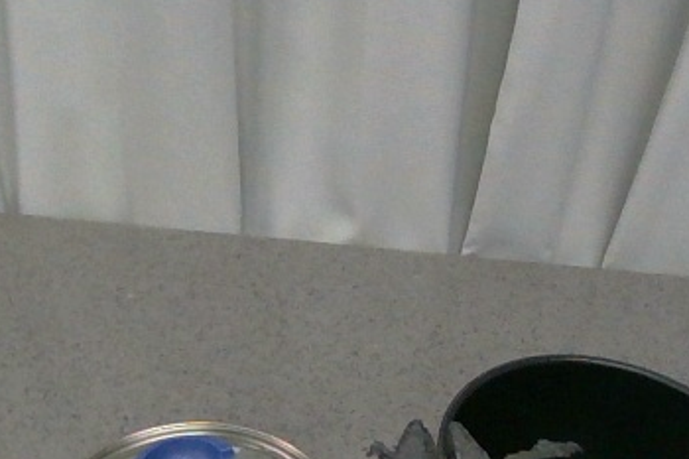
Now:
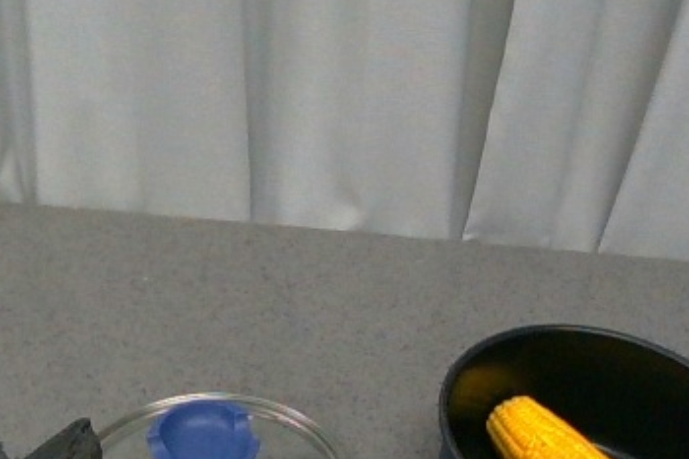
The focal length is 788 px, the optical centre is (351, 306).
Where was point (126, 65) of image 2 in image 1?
[112, 71]
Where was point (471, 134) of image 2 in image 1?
[471, 146]
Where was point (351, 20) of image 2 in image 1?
[347, 26]
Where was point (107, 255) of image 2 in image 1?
[90, 269]
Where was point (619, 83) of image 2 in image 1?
[626, 94]
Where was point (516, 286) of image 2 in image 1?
[517, 304]
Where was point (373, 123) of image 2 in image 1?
[369, 133]
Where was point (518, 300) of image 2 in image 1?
[519, 319]
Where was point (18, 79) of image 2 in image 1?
out of view
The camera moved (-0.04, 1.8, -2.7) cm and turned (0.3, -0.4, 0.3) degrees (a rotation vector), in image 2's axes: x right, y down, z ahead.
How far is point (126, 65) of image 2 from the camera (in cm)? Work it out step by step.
Same point in image 1: (112, 71)
Lens distortion: small
With the camera's turn undone = (112, 71) rotated by (-0.3, 0.4, -0.3) degrees = (117, 77)
Shift in y = 77 - 65 = 12 px
Pixels from centre = 77 - 306 = -229 px
Depth = (focal length · move down - pixels from centre · move ahead) / shift = (788 · 1.8 - (-229) · (-2.7)) / 12 = (1418.4 - 618.3) / 12 = 800.1 / 12 = 66.7 cm
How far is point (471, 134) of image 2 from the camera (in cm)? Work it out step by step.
Same point in image 1: (471, 146)
Lens distortion: small
With the camera's turn undone = (471, 146) rotated by (-0.3, 0.4, -0.3) degrees = (476, 149)
Shift in y = 149 - 134 = 15 px
Pixels from centre = 149 - 306 = -157 px
Depth = (focal length · move down - pixels from centre · move ahead) / shift = (788 · 1.8 - (-157) · (-2.7)) / 15 = (1418.4 - 423.9) / 15 = 994.5 / 15 = 66.3 cm
